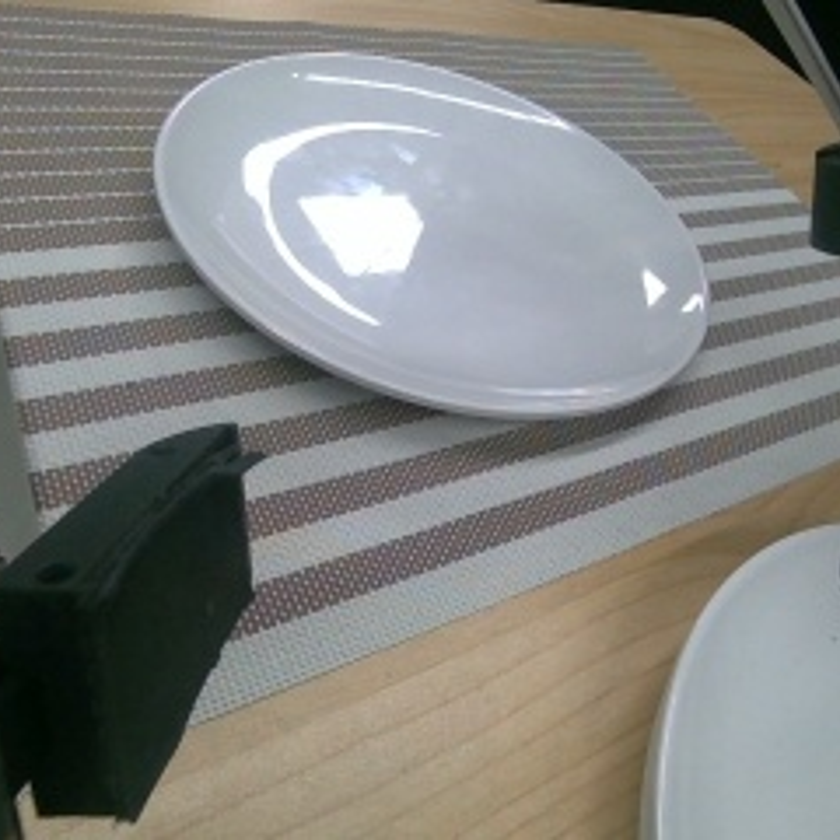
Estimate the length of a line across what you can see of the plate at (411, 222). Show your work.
True size: about 19.3 cm
Edges: (163, 136), (700, 337)
Apparent size = sqrt((700 - 163)^2 + (337 - 136)^2) = 573 px
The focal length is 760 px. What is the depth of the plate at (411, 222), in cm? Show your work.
Depth = focal length * true size / apparent size = 760 * 19.3 / 573 = 25.6 cm
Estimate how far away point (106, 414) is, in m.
0.194
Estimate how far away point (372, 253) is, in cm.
26.3
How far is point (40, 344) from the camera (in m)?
0.201
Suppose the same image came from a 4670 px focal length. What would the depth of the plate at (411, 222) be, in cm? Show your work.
Depth = focal length * true size / apparent size = 4670 * 19.3 / 573 = 157.3 cm
